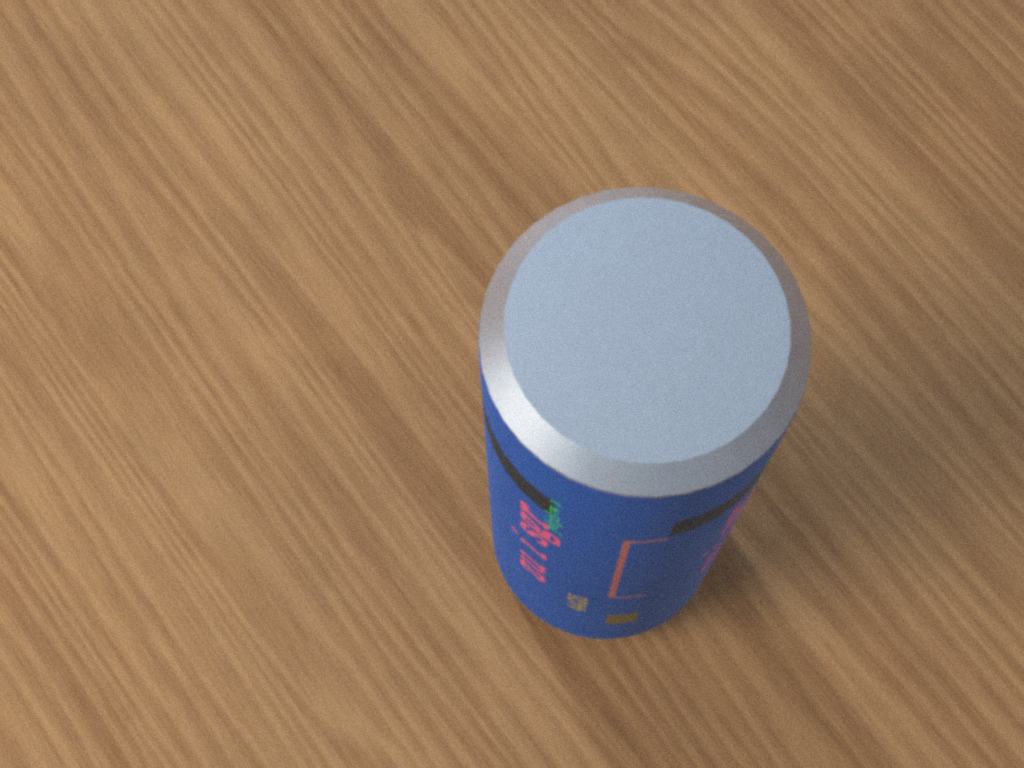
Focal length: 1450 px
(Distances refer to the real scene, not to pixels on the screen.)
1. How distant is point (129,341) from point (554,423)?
Around 18.3 cm.
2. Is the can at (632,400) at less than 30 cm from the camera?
Yes.
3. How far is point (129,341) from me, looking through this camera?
Around 37.1 cm.
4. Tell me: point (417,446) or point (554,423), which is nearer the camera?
Point (554,423).
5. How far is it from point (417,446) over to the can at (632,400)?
Around 14.5 cm.
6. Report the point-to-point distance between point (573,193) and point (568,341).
Around 16.4 cm.
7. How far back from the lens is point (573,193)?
Around 38.5 cm.
